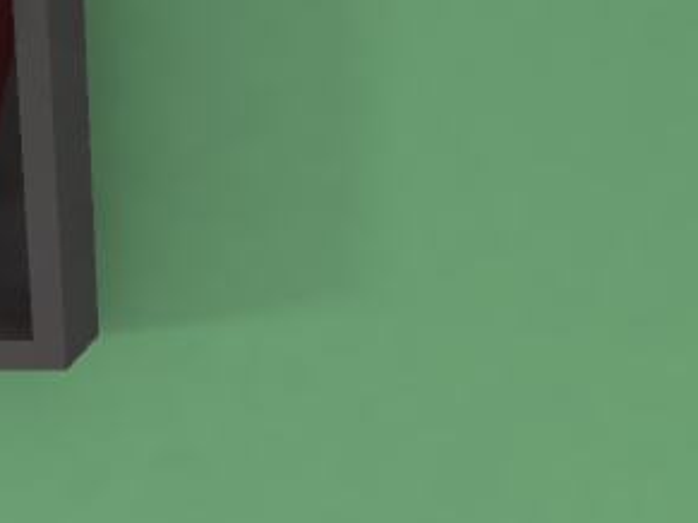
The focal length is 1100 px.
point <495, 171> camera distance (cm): 27
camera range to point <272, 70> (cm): 26
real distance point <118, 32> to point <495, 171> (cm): 9
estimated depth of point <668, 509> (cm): 28
